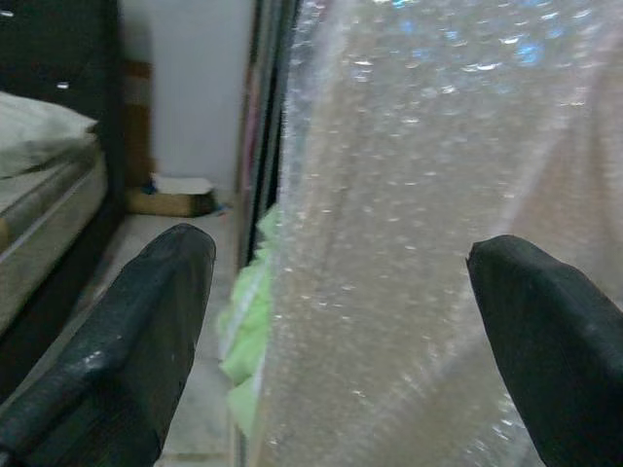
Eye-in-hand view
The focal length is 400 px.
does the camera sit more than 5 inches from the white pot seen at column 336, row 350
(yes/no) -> I don't see a white pot.
